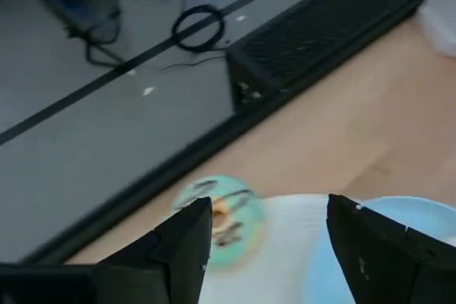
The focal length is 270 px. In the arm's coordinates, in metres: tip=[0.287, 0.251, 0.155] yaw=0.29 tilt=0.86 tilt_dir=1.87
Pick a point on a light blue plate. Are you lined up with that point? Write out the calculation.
Light blue plate: pixel (439, 220)
Where the gripper would land if lowered straight down: (256, 261)
Offset right in the image ≈ 0.167 m
Offset up in the image ≈ 0.033 m
Image right, in the arm's axes = (cos(yaw), sin(yaw)) = (cos(0.29), sin(0.29)) = (0.958, 0.286)
Image up, in the arm's axes = (-sin(yaw), cos(yaw)) = (-0.286, 0.958)
Move = offset right * image right + offset up * image up = 0.167 * (0.958, 0.286) + 0.033 * (-0.286, 0.958) = (0.151, 0.079) m
Target = tip + move = (0.287, 0.251) + (0.151, 0.079) = (0.438, 0.330) m
Distance to move = sqrt(0.151^2 + 0.079^2) = 0.170 m
Lined up (within 0.02 m)? 0.170 >= 0.02, so no
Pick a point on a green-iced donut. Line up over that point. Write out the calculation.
Green-iced donut: pixel (238, 212)
Where the gripper would land if lowered straight down: (256, 261)
Offset right in the image ≈ -0.016 m
Offset up in the image ≈ 0.037 m
Image right, in the arm's axes = (cos(yaw), sin(yaw)) = (cos(0.29), sin(0.29)) = (0.958, 0.286)
Image up, in the arm's axes = (-sin(yaw), cos(yaw)) = (-0.286, 0.958)
Move = offset right * image right + offset up * image up = -0.016 * (0.958, 0.286) + 0.037 * (-0.286, 0.958) = (-0.026, 0.031) m
Target = tip + move = (0.287, 0.251) + (-0.026, 0.031) = (0.261, 0.282) m
Distance to move = sqrt((-0.026)^2 + 0.031^2) = 0.040 m
Lined up to begin with (within 0.02 m)? 0.040 >= 0.02, so no
